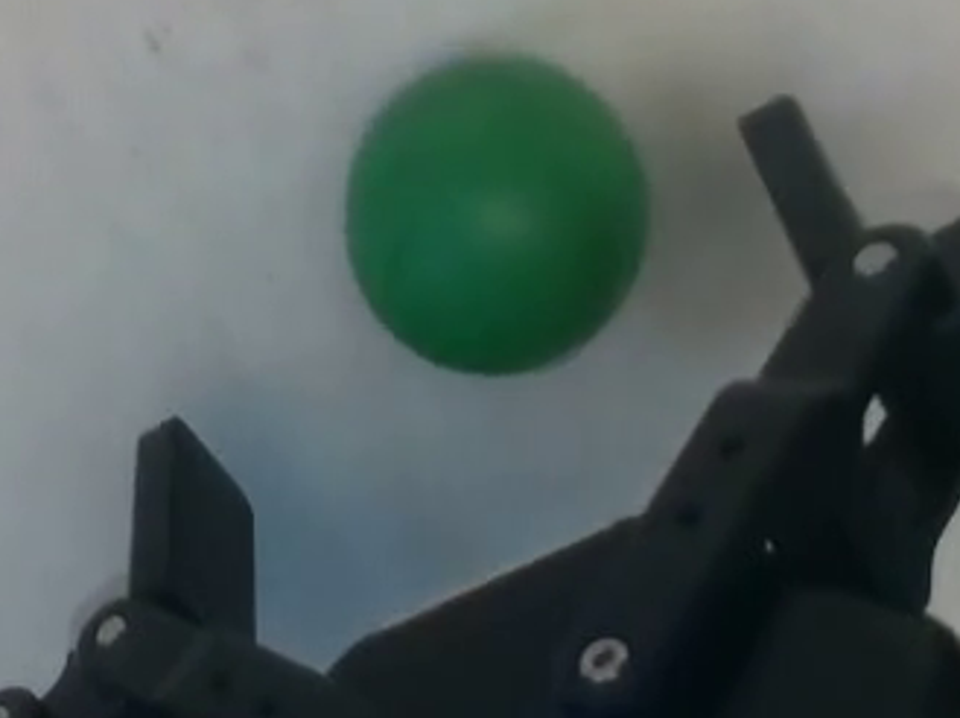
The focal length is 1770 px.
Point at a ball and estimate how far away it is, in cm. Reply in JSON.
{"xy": [500, 211], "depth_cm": 23.3}
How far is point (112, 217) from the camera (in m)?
0.282
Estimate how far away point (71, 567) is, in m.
0.335
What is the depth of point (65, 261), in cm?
28.8
